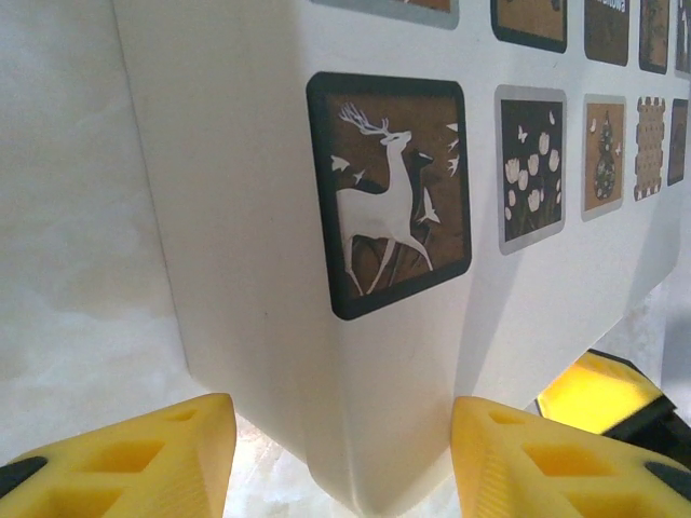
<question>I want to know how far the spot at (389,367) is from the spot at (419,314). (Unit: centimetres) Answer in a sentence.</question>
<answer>A straight line from the spot at (389,367) to the spot at (419,314) would be 1.2cm long.</answer>
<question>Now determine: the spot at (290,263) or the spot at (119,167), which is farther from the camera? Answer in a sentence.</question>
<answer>Measured from the camera, the farther of the spot at (290,263) and the spot at (119,167) is the spot at (119,167).</answer>
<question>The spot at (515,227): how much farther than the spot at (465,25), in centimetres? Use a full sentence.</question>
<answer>The distance from the camera to the spot at (515,227) minus the distance to the spot at (465,25) comes out to 2.1cm.</answer>
